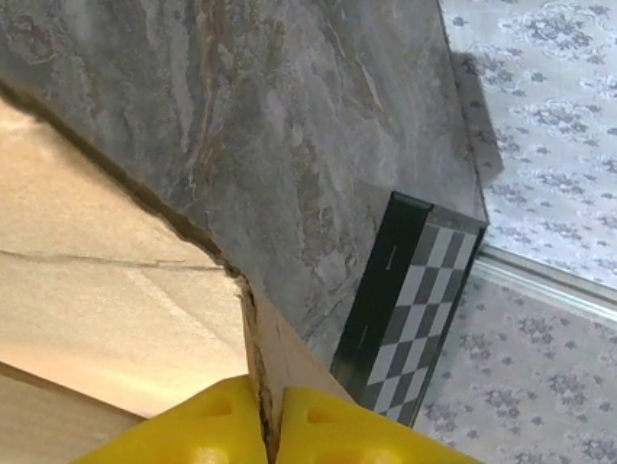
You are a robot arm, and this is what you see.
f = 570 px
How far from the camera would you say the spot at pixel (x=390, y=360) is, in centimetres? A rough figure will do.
Roughly 57 centimetres.
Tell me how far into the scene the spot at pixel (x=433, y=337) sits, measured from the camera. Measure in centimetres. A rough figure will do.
Roughly 66 centimetres.
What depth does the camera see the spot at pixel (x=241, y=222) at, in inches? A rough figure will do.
Roughly 15 inches.
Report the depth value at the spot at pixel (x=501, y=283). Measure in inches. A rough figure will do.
Roughly 36 inches.
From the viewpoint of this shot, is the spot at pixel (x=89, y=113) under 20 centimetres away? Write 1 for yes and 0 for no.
0
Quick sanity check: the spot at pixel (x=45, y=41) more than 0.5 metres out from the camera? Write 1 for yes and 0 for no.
0
